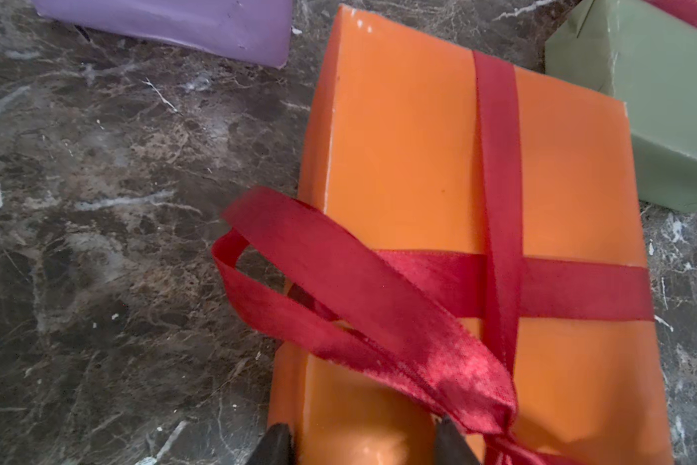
Q: Based on the wrist camera image, which vertical direction must the end effector shift to point directly at the lilac box at (212, 3)?
up
How far forward, along the gripper's axis, is the red ribbon from the tips of the jaws? Use metres. Leave out the unit.
0.014
How much more must the gripper move forward for its fingers to be level with the lilac box at (212, 3)? Use metres. Leave out the unit.
0.158
How should I move — left/right, up/down — so the gripper aims at the red ribbon? Use metres. Leave out the unit. Positive means right and up.
[0.012, 0.037]
Please say distance from gripper finger tip until the olive green box at (621, 47). Use metres. Leave out the unit.
0.318
How far is the orange box at (391, 174) displaced sideways from the gripper fingers? Use metres. Leave out the unit. Use signs: + is right.
0.011
Compared with the jaws, is the lilac box at (212, 3) on the left or the right?
left
